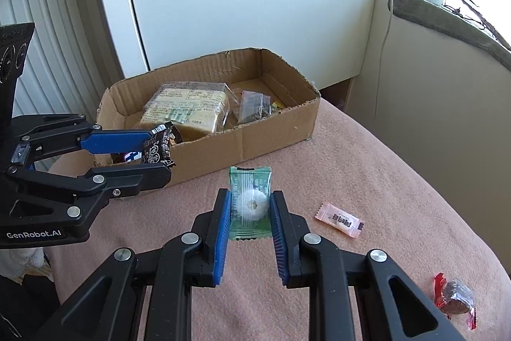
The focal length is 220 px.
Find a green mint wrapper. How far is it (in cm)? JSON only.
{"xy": [249, 183], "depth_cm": 12.5}
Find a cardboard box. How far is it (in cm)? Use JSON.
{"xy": [255, 70], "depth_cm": 36.3}
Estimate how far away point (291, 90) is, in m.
0.298
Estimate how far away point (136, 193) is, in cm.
11.5
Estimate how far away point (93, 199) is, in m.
0.091
